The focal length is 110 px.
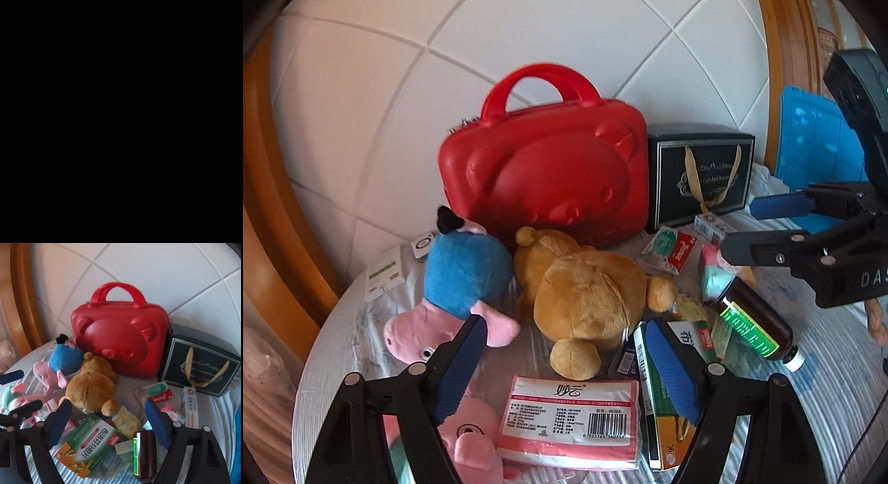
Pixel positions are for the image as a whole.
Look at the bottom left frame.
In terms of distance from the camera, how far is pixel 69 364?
305mm

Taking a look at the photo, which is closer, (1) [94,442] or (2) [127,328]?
(1) [94,442]

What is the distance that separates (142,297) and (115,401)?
0.840 feet

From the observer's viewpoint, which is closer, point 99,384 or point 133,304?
point 99,384

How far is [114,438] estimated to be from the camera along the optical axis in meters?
0.198

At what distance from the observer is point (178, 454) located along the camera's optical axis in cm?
4.4

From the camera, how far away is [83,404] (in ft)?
0.720

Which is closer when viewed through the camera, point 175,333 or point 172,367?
point 175,333

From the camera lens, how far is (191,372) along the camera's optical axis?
0.299 meters

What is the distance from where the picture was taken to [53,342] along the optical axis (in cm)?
63.1

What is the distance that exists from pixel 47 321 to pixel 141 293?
69.2 cm

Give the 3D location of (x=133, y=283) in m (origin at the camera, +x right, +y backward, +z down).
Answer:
(0.065, -0.403, -0.340)

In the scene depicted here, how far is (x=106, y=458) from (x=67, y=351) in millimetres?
296

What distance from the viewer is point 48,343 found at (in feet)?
2.033

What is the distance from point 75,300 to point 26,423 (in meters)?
0.598

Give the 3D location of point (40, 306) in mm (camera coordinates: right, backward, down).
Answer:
(-534, -572, -408)

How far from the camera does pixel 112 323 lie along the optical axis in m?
0.273
